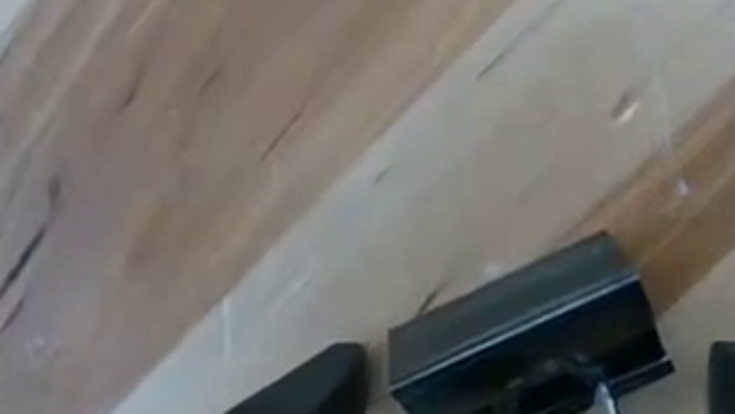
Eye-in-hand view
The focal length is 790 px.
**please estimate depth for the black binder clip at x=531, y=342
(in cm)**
9.9 centimeters

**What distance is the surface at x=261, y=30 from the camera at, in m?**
0.106 meters

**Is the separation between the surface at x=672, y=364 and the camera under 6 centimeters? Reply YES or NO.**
NO

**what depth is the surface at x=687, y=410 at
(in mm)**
105 millimeters

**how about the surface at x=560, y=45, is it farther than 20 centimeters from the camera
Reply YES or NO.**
NO

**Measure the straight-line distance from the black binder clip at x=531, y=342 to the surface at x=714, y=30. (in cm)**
4.7 centimeters

